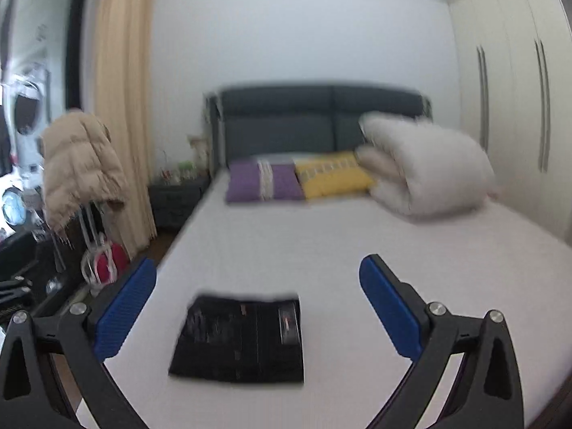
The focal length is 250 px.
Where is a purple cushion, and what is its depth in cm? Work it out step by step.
Position in the image: (252, 180)
Endpoints: (230, 181), (297, 179)
Apparent size = √((297 − 230)² + (181 − 179)²) = 67 px
True size ≈ 40.3 cm
Depth = focal length × true size ÷ apparent size = 250 × 40.3 ÷ 67 = 150.4 cm
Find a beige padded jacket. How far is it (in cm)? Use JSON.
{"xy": [82, 167], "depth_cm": 111.1}
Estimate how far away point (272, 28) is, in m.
2.04
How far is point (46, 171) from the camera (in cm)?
98.0
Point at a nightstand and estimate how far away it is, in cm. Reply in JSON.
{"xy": [174, 204], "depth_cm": 206.9}
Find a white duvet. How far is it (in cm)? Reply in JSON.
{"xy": [309, 266], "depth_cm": 75.2}
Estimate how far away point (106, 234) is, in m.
1.50
